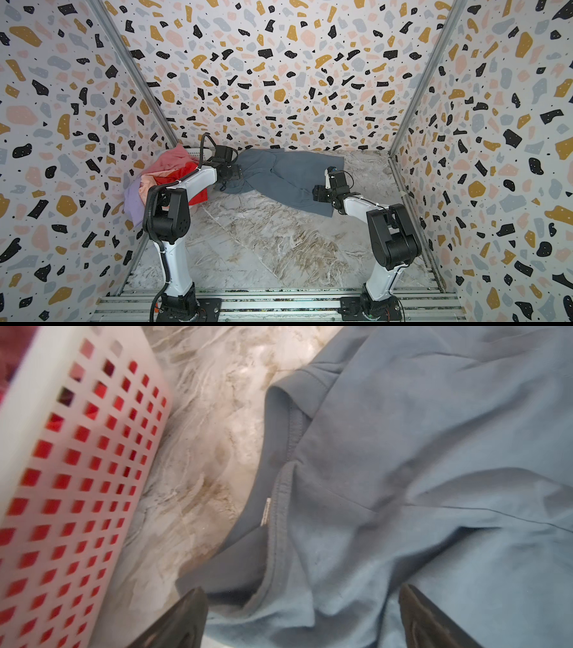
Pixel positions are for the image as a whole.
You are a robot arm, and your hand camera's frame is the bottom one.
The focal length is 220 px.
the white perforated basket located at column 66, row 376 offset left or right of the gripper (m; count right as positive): -0.083
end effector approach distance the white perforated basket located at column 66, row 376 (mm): 23
